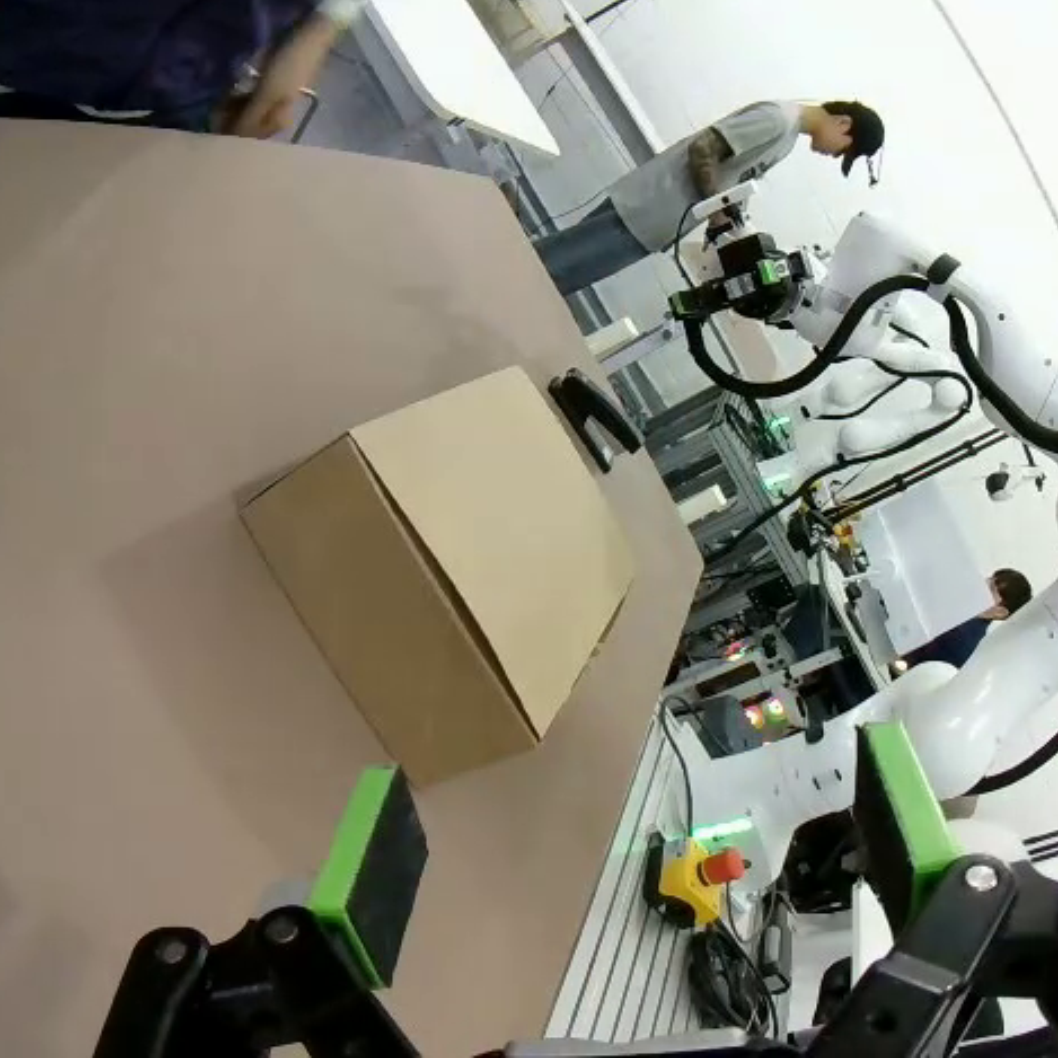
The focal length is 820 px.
> The box: how wide?
6.9 inches.
